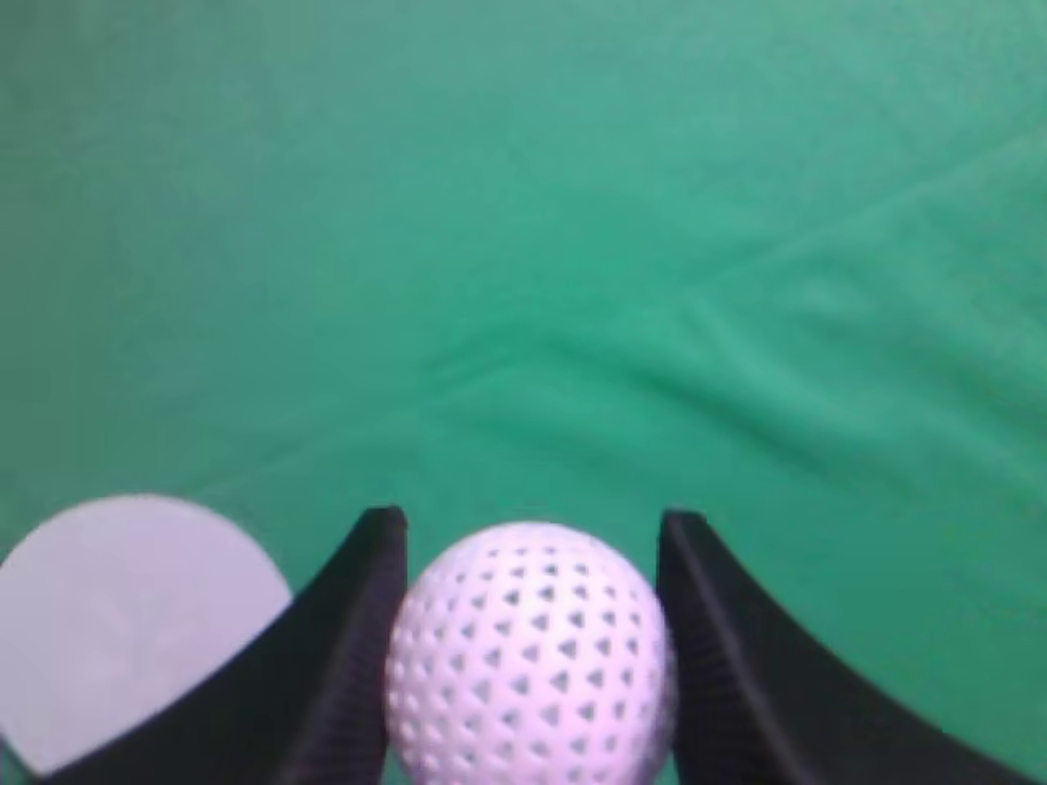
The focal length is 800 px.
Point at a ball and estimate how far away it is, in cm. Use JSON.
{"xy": [527, 663], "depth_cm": 9.1}
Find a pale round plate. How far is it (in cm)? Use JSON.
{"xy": [113, 630], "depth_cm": 29.7}
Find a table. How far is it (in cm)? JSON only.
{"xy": [575, 247], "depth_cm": 27.0}
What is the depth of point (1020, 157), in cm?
24.5
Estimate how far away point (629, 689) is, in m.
0.092
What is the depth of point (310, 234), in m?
0.286
